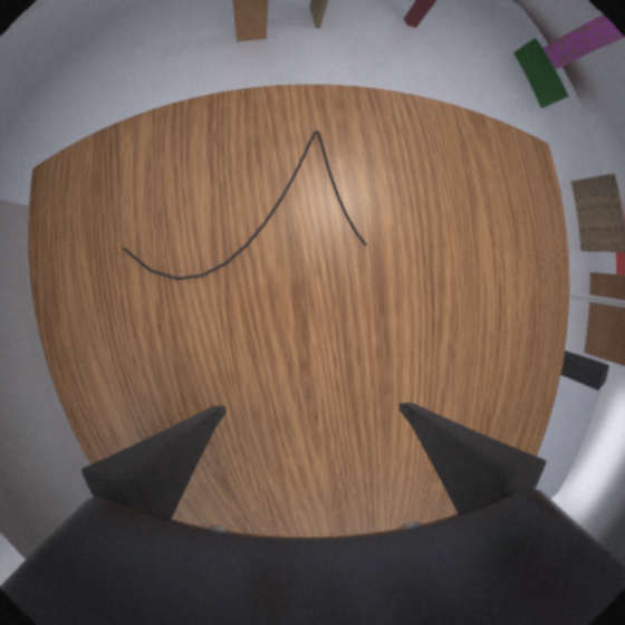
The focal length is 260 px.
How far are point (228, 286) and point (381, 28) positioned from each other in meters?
2.118

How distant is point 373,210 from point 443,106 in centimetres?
23.0

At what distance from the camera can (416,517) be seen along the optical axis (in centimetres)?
38.0

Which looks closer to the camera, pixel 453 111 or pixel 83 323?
pixel 83 323

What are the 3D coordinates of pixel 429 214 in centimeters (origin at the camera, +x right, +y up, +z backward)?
(14.6, 12.3, -28.7)

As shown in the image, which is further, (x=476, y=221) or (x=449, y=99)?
(x=449, y=99)

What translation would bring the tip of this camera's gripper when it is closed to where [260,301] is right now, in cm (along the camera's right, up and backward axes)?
(-5.5, 5.8, -15.5)

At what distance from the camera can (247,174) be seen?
0.249m

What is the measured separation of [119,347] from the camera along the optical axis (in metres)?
0.253

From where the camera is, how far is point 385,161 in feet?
0.881

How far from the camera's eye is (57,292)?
0.740 feet

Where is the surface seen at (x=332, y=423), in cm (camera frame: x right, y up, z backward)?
(2.5, -14.1, -30.9)

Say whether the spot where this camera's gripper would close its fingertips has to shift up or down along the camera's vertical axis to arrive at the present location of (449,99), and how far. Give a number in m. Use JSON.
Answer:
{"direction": "up", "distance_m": 1.420}

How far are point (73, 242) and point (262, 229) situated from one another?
25.6cm

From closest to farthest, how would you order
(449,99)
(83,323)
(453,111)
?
(83,323), (453,111), (449,99)

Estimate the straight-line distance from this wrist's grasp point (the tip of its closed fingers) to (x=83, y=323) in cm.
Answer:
31.9

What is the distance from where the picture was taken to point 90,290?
236 millimetres

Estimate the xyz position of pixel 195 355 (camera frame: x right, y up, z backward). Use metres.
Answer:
(-0.132, -0.049, -0.270)

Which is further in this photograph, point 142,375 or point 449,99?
point 449,99

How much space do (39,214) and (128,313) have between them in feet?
0.752

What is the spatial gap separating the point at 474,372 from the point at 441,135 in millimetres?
352

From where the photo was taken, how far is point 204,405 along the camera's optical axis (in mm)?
280

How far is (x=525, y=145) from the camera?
0.975 feet

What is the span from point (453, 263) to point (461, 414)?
9.35 inches

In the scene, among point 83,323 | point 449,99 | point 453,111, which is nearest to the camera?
point 83,323

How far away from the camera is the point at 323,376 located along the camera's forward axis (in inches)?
11.67

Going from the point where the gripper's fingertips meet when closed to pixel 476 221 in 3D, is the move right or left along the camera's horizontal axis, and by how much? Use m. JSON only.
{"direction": "right", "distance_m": 0.230}
